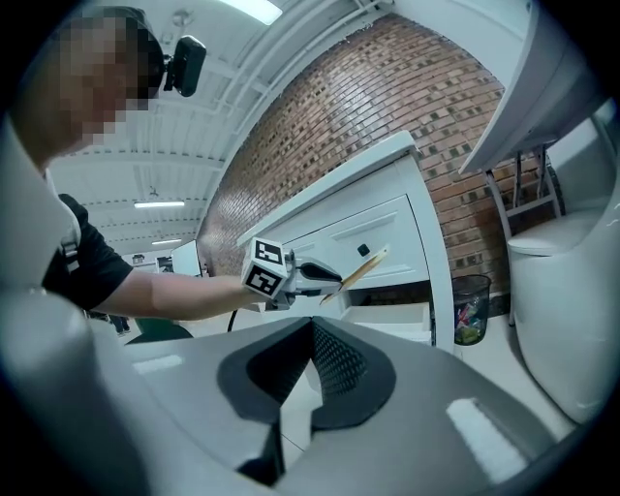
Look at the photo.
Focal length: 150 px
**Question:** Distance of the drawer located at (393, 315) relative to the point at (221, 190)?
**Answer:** About 3218 millimeters.

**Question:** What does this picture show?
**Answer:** A person in a dark short-sleeved top reaches out with a marker-covered device in front of a white cabinet and a brick wall, seen from above a gripper's jaws.

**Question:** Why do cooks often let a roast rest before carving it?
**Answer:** Resting lets the meat hold on to more of its juices when it is cut.

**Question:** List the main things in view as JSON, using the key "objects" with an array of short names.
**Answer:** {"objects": ["person with a blurred face", "gripper jaws", "cube with black and white markers", "white cabinet with drawers", "brick wall", "waste bin", "ceiling lights"]}

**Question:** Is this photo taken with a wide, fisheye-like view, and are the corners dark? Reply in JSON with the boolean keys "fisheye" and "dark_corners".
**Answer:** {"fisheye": true, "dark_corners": true}

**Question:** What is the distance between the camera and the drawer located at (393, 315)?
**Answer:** About 380 millimeters.

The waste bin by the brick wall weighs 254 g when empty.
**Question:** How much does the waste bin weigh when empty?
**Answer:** The waste bin weighs 254 g when empty.

